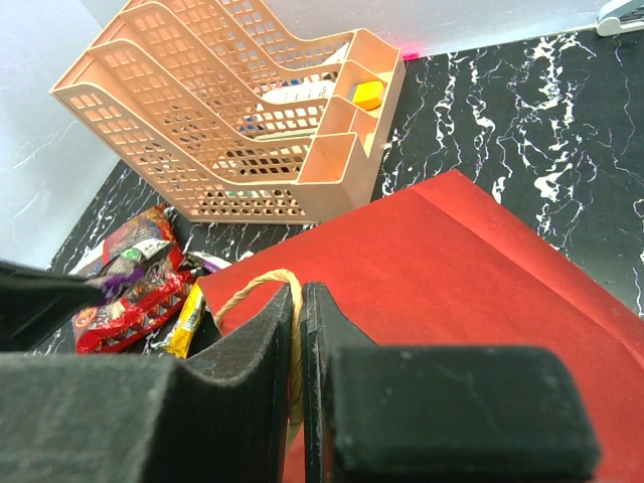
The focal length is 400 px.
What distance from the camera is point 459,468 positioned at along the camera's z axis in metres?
0.037

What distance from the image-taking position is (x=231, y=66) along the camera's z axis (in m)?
0.668

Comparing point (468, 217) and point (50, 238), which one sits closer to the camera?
point (468, 217)

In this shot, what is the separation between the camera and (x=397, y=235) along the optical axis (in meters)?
0.320

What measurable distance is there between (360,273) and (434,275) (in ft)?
0.176

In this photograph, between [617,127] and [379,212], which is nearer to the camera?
[379,212]

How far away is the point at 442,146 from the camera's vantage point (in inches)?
21.79

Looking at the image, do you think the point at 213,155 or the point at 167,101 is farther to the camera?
the point at 213,155

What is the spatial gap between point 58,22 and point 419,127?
763 millimetres

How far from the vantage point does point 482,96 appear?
1.883ft

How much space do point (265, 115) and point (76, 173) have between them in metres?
0.487

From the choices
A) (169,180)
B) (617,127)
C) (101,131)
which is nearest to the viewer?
(617,127)

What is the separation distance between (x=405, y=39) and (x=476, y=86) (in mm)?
172

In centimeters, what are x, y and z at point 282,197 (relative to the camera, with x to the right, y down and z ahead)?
(-5.4, -6.4, 53.1)

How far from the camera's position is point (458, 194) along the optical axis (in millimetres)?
350

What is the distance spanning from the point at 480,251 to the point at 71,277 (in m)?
0.345

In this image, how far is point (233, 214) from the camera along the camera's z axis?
0.612 meters

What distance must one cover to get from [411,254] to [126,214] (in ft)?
2.135

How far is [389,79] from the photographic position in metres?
0.609

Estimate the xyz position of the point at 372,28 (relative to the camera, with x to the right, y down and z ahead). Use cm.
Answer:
(8.7, -37.6, 68.2)

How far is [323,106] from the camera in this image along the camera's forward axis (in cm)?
58.4

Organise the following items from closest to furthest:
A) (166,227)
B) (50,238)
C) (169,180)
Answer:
1. (169,180)
2. (166,227)
3. (50,238)

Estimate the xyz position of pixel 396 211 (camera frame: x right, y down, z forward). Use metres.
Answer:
(0.064, -0.029, 0.341)
